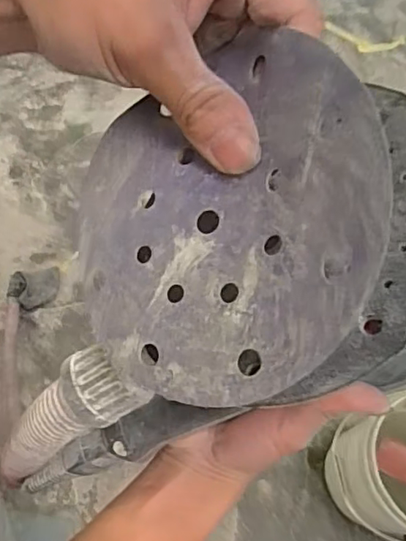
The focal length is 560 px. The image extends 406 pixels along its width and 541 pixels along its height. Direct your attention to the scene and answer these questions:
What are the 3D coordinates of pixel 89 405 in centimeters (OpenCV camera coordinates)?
(-6.2, 7.3, 29.4)

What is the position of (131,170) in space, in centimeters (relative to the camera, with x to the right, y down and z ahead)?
(-3.4, -4.5, 25.8)

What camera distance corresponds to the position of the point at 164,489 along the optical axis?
365 millimetres

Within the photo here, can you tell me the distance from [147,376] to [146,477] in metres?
0.171

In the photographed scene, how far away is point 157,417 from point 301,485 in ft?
3.894

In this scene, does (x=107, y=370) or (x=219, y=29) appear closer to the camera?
(x=219, y=29)

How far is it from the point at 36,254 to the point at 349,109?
4.980 feet

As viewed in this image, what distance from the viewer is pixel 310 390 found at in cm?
21.8

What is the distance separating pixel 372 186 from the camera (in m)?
0.189

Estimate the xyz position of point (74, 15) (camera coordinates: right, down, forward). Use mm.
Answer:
(-49, -94, 213)

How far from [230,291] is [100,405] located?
0.115m

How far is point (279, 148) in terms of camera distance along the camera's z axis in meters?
0.221

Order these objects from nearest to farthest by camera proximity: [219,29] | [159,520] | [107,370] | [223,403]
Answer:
1. [223,403]
2. [219,29]
3. [107,370]
4. [159,520]

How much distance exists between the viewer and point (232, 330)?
0.220m

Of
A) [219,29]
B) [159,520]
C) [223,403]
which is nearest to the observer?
[223,403]

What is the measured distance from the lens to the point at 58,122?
180.5 centimetres

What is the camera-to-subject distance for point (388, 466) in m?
1.352

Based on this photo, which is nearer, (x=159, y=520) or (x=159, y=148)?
(x=159, y=148)

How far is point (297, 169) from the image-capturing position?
0.701ft

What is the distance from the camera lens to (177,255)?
0.240 m

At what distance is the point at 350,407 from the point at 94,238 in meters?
0.171

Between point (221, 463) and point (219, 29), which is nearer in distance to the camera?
point (219, 29)

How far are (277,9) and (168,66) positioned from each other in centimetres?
4.1
